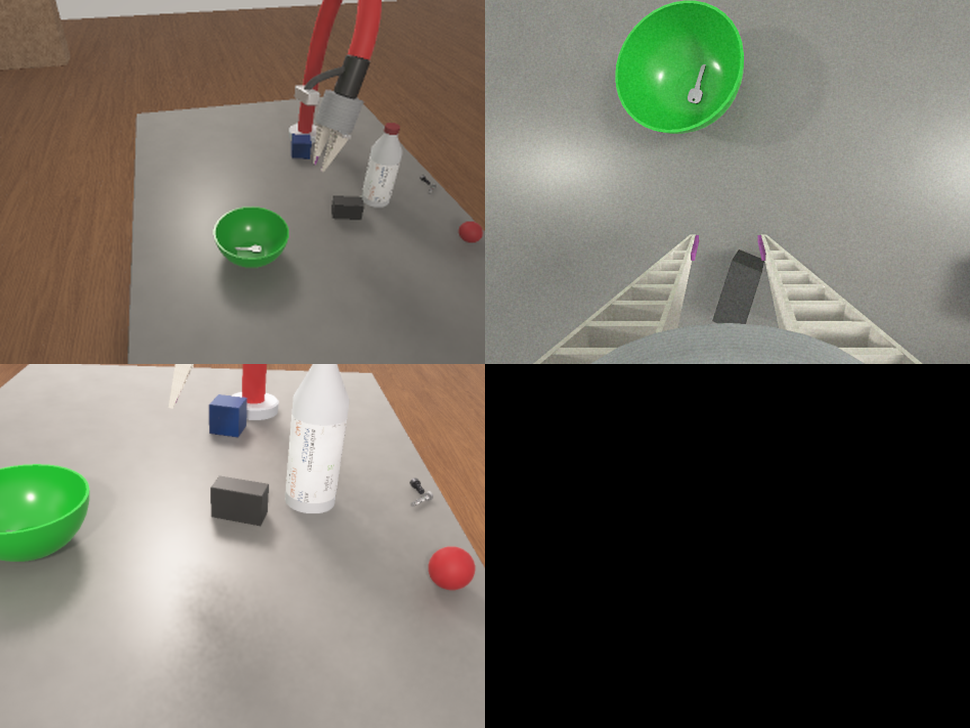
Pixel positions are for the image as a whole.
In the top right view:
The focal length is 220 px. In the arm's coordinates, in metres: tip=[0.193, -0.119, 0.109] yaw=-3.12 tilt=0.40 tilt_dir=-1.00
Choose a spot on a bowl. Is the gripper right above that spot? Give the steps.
Bowl: at (677, 65)
Going straight down, the gripper lands at: (753, 214)
Offset right in the picture ≈ -0.097 m
Offset up in the picture ≈ 0.193 m
Picture right, in the arm's axes = (cos(yaw), sin(yaw)) = (cos(-3.12), sin(-3.12)) = (-1.000, -0.022)
Picture up, in the arm's axes = (-sin(yaw), cos(yaw)) = (0.022, -1.000)
Move = offset right × picture right + offset up × picture up = -0.097 × (-1.000, -0.022) + 0.193 × (0.022, -1.000) = (0.101, -0.191) m
Target = tip + move = (0.193, -0.119) + (0.101, -0.191) = (0.294, -0.310) m
Distance to move = √(0.101² + (-0.191)²) = 0.216 m
Lined up (within 0.02 m)? 0.216 ≥ 0.02, so no
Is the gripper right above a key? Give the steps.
Key: at (697, 91)
Going straight down, the gripper lands at: (753, 214)
Offset right in the picture ≈ -0.068 m
Offset up in the picture ≈ 0.153 m
Picture right, in the arm's axes = (cos(yaw), sin(yaw)) = (cos(-3.12), sin(-3.12)) = (-1.000, -0.022)
Picture up, in the arm's axes = (-sin(yaw), cos(yaw)) = (0.022, -1.000)
Move = offset right × picture right + offset up × picture up = -0.068 × (-1.000, -0.022) + 0.153 × (0.022, -1.000) = (0.071, -0.152) m
Target = tip + move = (0.193, -0.119) + (0.071, -0.152) = (0.264, -0.271) m
Distance to move = √(0.071² + (-0.152)²) = 0.168 m
Lined up (within 0.02 m)? 0.168 ≥ 0.02, so no
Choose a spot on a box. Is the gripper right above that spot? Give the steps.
Box: at (739, 289)
Going straight down, the gripper lands at: (753, 214)
Offset right in the picture ≈ -0.009 m
Offset up in the picture ≈ -0.068 m
Picture right, in the arm's axes = (cos(yaw), sin(yaw)) = (cos(-3.12), sin(-3.12)) = (-1.000, -0.022)
Picture up, in the arm's axes = (-sin(yaw), cos(yaw)) = (0.022, -1.000)
Move = offset right × picture right + offset up × picture up = -0.009 × (-1.000, -0.022) + (-0.068) × (0.022, -1.000) = (0.008, 0.068) m
Target = tip + move = (0.193, -0.119) + (0.008, 0.068) = (0.201, -0.051) m
Distance to move = √(0.008² + 0.068²) = 0.068 m
Lined up (within 0.02 m)? 0.068 ≥ 0.02, so no
